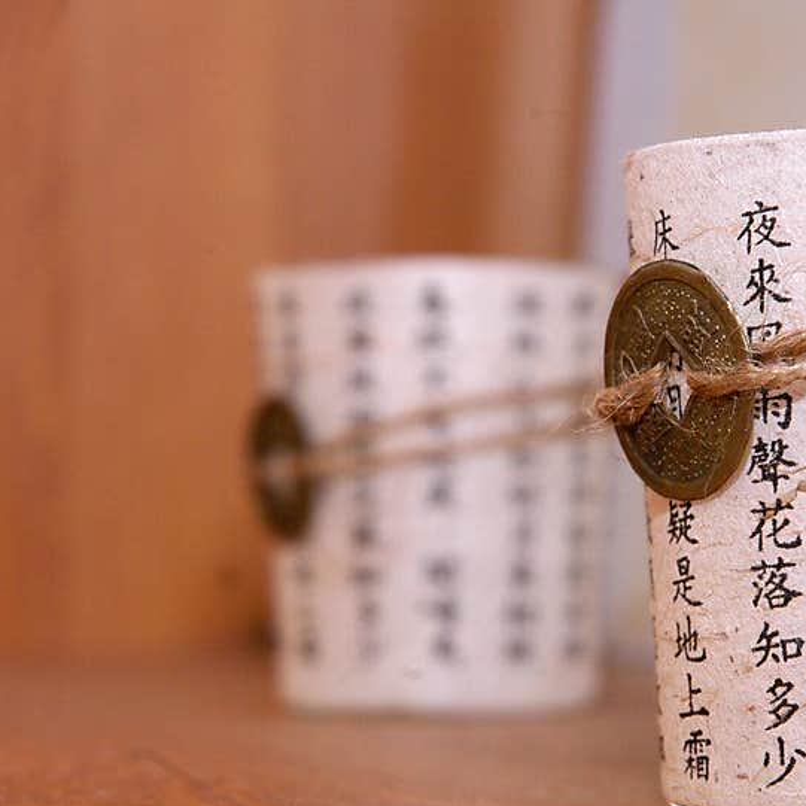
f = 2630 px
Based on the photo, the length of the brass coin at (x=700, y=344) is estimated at 2.5 centimetres.
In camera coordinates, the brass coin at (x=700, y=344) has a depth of 26.9 centimetres.
